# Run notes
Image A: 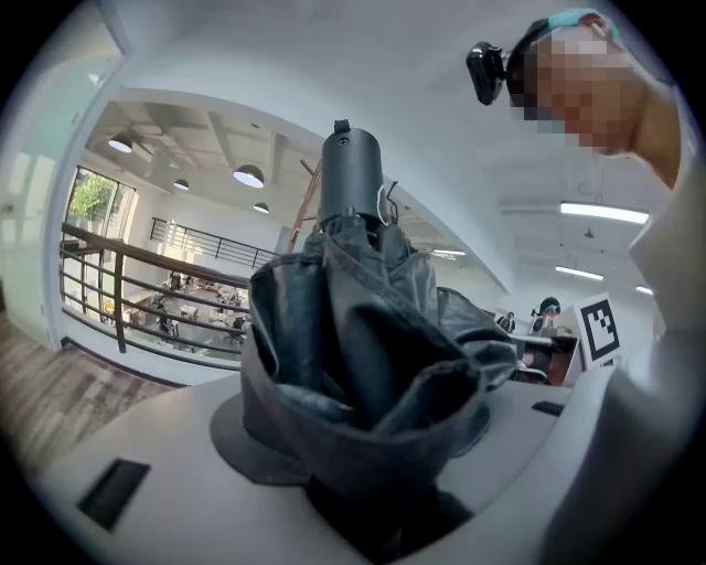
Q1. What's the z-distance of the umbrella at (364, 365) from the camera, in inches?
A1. ~2.2 inches

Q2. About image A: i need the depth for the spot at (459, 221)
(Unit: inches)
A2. ~87.6 inches

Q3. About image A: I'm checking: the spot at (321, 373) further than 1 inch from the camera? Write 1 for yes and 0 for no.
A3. 1

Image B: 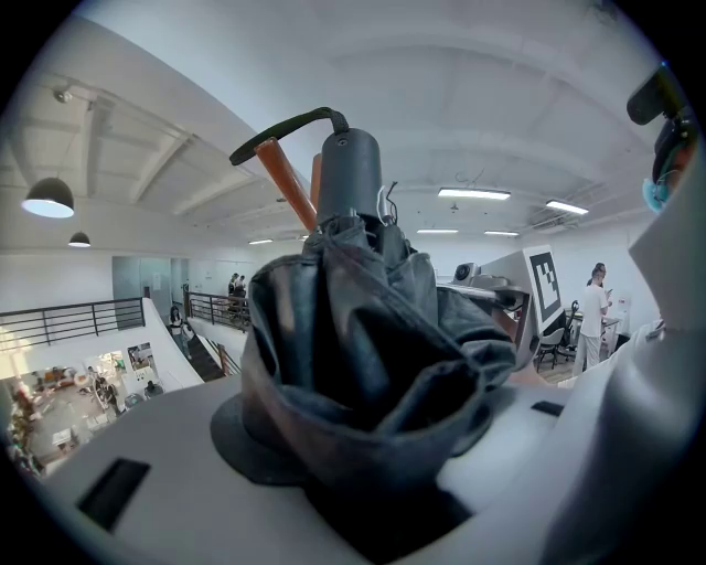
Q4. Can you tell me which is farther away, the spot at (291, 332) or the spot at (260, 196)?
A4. the spot at (260, 196)

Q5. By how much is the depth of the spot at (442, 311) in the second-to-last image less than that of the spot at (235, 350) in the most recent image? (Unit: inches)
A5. 154.9 inches

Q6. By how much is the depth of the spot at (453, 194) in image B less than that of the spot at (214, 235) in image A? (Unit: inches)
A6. 121.5 inches

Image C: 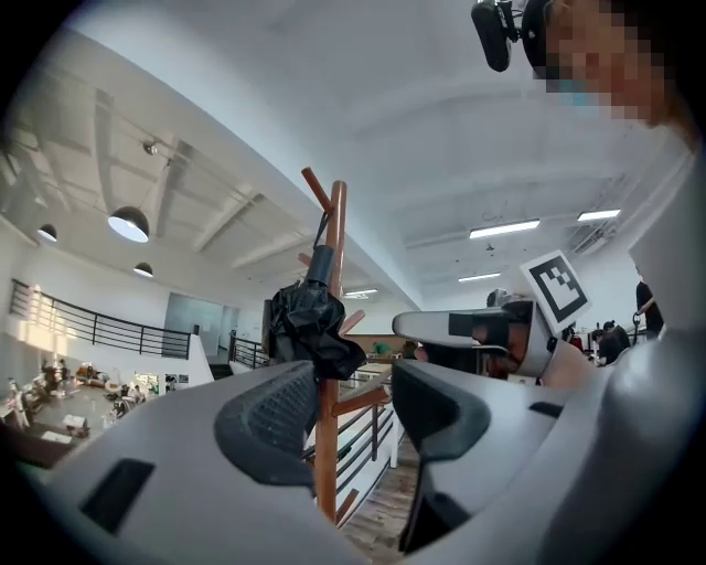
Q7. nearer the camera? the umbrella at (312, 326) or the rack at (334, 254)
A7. the umbrella

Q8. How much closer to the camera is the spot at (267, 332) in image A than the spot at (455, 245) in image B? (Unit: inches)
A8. 187.7 inches

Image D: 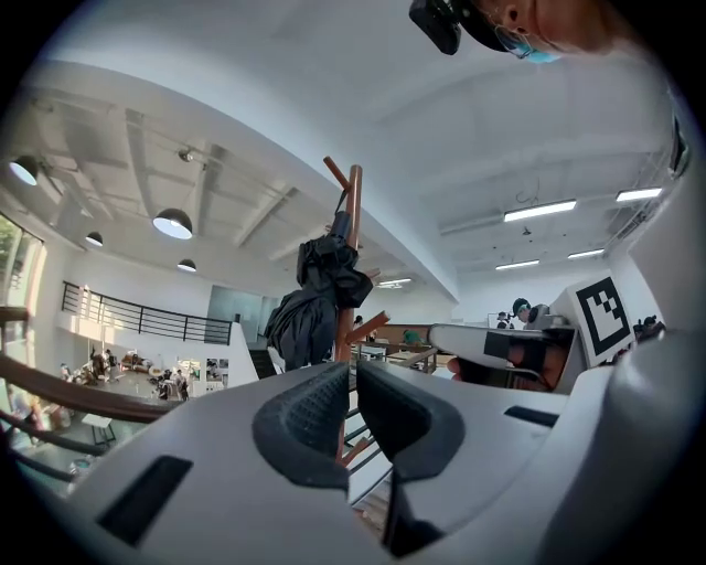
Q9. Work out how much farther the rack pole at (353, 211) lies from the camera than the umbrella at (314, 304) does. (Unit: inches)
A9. ~4.7 inches

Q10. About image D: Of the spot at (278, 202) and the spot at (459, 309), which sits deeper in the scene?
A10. the spot at (459, 309)

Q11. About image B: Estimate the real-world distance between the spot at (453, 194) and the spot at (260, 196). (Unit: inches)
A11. ~166.2 inches

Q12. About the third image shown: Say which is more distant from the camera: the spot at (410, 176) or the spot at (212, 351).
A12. the spot at (212, 351)

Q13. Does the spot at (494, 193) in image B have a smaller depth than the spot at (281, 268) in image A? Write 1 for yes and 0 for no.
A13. 0

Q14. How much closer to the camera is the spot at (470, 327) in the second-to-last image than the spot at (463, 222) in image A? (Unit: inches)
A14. 85.1 inches

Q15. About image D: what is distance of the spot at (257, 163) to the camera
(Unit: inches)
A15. ~31.8 inches

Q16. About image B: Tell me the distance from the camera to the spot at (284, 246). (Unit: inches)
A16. ~230.0 inches

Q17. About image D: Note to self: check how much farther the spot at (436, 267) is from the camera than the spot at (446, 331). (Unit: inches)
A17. ~117.4 inches

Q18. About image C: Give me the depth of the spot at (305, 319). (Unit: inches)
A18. ~6.7 inches

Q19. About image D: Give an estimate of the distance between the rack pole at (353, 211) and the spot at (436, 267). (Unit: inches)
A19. ~127.5 inches

